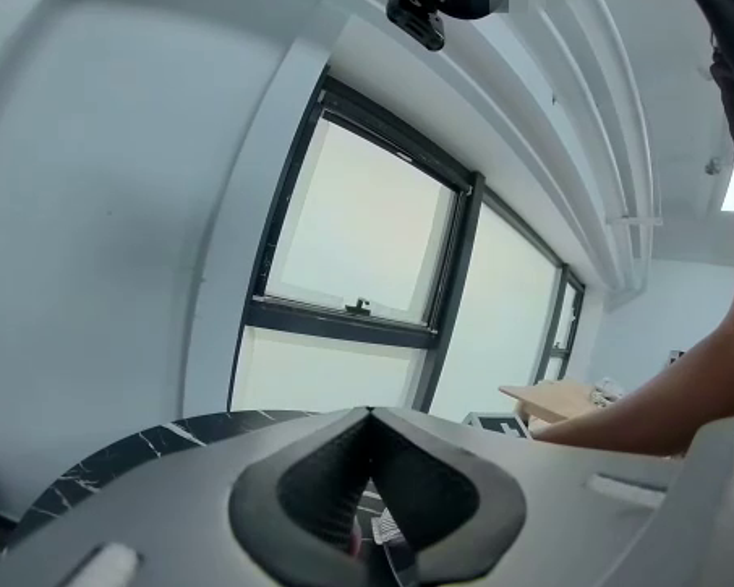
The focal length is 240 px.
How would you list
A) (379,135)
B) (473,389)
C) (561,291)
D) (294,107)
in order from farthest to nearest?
(561,291)
(473,389)
(379,135)
(294,107)

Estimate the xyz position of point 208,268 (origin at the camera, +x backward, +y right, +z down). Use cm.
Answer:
(-41.4, -30.0, -4.7)

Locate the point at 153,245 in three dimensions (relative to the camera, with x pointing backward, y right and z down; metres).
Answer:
(-0.361, -0.393, -0.087)

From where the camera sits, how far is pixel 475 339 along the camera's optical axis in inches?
55.92

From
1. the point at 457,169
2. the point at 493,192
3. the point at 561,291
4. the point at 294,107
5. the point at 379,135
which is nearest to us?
the point at 294,107

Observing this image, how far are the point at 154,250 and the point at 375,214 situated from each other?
2.580 ft

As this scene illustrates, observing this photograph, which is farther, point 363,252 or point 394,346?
point 394,346

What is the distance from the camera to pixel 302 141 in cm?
71.9

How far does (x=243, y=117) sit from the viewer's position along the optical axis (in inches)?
15.71

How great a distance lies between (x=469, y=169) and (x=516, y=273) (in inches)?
33.75

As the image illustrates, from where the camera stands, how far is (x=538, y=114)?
0.83 meters

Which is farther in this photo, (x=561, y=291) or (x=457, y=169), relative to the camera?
(x=561, y=291)

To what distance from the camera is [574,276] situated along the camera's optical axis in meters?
2.20

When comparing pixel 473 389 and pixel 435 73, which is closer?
pixel 435 73

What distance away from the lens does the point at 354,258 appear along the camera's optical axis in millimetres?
969

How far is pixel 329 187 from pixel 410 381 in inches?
38.88

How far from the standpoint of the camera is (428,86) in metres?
0.68

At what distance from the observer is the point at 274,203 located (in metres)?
0.68

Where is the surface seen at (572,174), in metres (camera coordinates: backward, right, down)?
(-1.113, 1.229, -0.709)

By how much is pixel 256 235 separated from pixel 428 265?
879 millimetres

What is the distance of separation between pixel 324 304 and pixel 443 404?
98.1 centimetres

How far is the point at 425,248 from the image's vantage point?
1141mm

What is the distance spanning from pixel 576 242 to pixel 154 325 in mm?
2282
